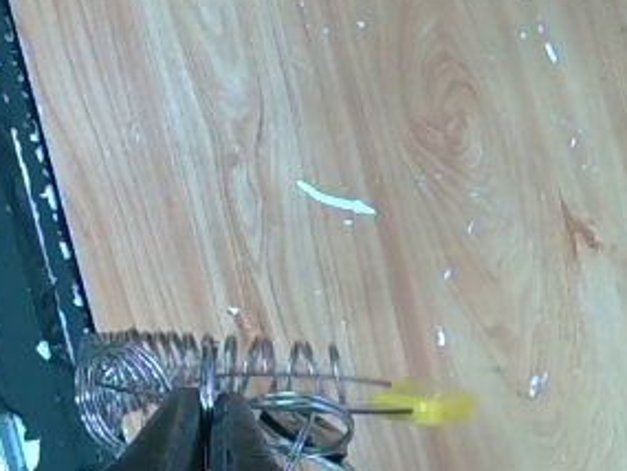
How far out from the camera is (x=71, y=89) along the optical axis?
14.07 inches

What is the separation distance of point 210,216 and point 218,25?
80 millimetres

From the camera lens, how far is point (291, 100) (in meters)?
0.361

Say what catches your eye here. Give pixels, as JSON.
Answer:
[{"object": "keyring", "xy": [276, 373]}]

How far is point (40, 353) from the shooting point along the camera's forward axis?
349mm

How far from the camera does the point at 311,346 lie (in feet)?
1.158

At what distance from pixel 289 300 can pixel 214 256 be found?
0.118ft

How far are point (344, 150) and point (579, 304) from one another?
0.378 ft

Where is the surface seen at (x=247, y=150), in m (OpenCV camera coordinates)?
(-0.028, -0.035, 0.358)

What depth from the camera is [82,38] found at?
359mm

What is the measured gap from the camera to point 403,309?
0.356 metres

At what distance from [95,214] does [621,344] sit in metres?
0.223

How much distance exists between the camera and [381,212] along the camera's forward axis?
359 mm

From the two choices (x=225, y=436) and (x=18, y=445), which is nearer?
(x=225, y=436)

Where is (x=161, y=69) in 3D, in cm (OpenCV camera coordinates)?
(-6.4, -6.9, 36.0)

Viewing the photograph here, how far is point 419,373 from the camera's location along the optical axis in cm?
35.4

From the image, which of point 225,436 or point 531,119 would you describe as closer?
point 225,436
